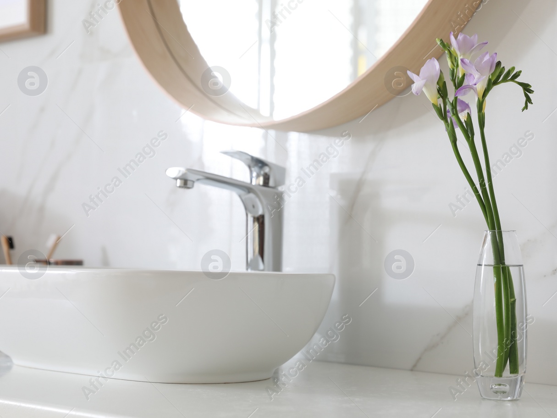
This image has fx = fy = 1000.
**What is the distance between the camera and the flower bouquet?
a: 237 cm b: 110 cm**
b

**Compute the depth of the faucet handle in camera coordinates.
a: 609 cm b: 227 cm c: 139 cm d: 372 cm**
c

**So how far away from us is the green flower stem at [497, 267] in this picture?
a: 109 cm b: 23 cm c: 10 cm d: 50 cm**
a

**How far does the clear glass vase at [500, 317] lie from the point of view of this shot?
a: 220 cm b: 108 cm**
b

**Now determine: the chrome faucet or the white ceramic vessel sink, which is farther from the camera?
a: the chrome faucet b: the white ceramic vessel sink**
a

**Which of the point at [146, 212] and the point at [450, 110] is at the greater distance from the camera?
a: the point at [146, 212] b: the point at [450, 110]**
a

